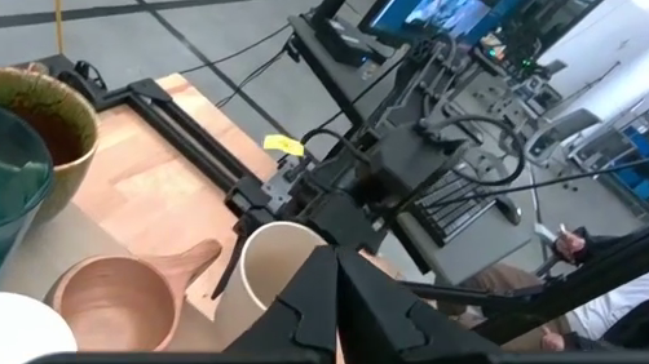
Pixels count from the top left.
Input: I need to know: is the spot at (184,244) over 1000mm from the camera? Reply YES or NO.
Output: NO
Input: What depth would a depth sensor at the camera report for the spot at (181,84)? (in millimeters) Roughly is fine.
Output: 874
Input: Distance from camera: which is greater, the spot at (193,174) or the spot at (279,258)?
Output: spot at (193,174)
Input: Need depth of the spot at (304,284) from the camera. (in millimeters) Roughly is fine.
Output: 81
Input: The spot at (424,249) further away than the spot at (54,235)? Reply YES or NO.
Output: YES
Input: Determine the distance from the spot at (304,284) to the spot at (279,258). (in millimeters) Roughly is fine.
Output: 274
